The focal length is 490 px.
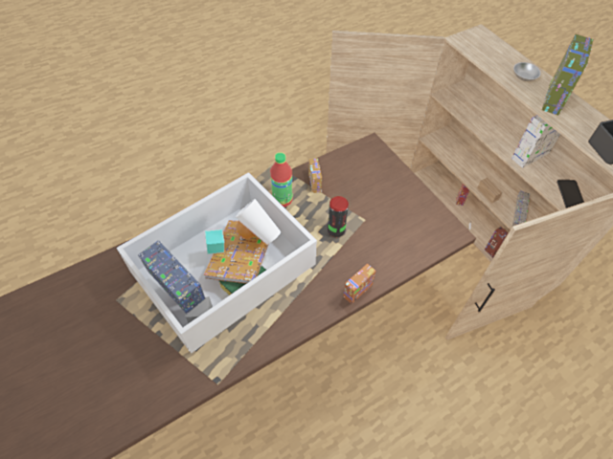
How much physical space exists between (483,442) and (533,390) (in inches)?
12.13

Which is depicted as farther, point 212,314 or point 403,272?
point 403,272

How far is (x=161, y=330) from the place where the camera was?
4.123 feet

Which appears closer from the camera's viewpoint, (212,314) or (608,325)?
(212,314)

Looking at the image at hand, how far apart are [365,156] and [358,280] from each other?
52.3cm

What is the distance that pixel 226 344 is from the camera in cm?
123.4

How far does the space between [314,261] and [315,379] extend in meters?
0.745

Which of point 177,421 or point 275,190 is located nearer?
point 275,190

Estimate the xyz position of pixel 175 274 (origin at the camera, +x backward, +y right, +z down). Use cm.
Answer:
(-115.7, -30.3, 10.6)

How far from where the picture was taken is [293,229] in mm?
1332

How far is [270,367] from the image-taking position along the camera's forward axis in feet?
6.347

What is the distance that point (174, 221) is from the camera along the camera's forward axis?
4.320 ft

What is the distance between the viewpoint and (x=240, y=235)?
4.358 feet

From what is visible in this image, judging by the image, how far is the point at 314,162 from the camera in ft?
4.906

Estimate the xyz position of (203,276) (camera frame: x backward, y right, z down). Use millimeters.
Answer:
(-1342, -278, 128)

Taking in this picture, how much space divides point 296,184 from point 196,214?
0.338 meters

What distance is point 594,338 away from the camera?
2001 millimetres
